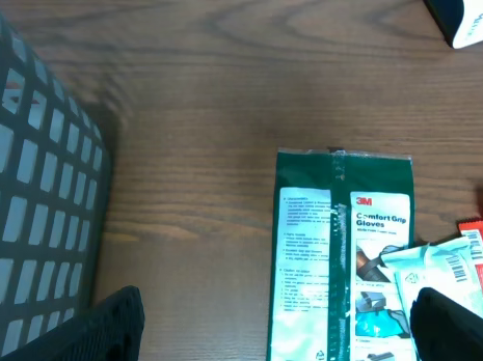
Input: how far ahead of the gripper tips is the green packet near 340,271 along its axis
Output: about 17.6cm
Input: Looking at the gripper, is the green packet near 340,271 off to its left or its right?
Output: right
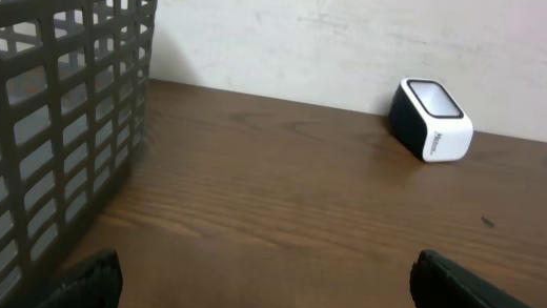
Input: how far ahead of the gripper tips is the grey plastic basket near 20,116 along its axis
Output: about 8.3cm
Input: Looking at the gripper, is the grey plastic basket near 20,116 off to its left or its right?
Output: left
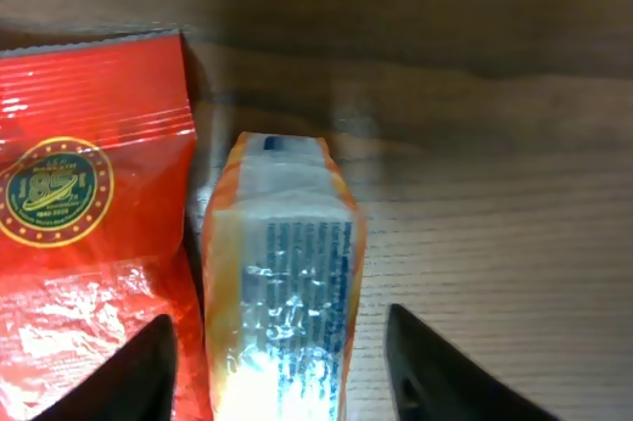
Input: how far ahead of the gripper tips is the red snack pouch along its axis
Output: about 1.0cm
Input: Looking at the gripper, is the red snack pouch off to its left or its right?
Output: left
